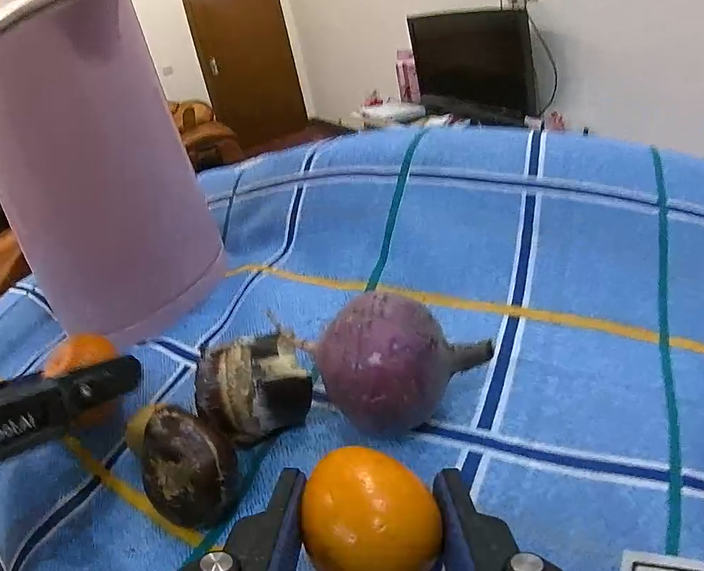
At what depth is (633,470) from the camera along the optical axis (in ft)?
0.391

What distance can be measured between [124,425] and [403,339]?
0.149m

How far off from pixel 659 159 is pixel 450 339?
17.5 cm

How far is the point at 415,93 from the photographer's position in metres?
2.165

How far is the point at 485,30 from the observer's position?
144.4 centimetres

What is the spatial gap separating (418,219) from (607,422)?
0.501 ft

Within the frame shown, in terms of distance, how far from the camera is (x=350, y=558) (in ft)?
0.267

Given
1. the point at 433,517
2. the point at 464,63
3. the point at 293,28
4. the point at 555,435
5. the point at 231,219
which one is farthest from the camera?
the point at 293,28

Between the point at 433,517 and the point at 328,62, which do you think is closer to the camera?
the point at 433,517

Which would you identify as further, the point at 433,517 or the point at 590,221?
the point at 590,221

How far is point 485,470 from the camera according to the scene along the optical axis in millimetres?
136

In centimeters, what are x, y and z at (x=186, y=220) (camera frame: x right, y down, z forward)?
(-10.5, -4.5, 26.3)

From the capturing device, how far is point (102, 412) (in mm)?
167

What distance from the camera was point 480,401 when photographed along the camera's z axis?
0.534 ft

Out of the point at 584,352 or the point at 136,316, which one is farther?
the point at 136,316

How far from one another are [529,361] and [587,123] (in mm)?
1537

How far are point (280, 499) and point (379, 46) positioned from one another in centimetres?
292.3

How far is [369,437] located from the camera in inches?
6.15

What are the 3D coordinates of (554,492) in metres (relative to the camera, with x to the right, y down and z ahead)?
(0.069, 0.067, 0.122)

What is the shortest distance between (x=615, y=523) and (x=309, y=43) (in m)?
4.197

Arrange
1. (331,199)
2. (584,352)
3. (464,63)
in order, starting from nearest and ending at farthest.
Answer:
(584,352) < (331,199) < (464,63)

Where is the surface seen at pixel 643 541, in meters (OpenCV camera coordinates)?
(0.094, 0.077, 0.096)

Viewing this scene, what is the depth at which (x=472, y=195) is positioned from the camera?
242 mm
